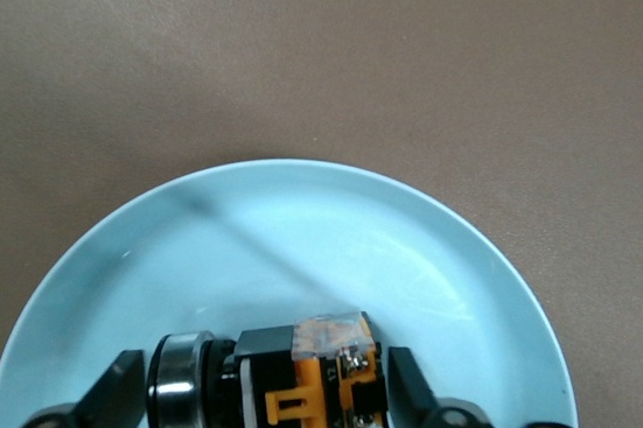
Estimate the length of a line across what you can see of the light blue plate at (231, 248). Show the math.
Real size ≈ 15.7 cm
Opposite edges: (28, 303), (531, 294)
Size in pixels = √((531 - 28)² + (303 - 294)²) = 503 px
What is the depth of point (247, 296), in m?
0.157
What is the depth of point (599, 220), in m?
0.158
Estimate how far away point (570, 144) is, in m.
0.157
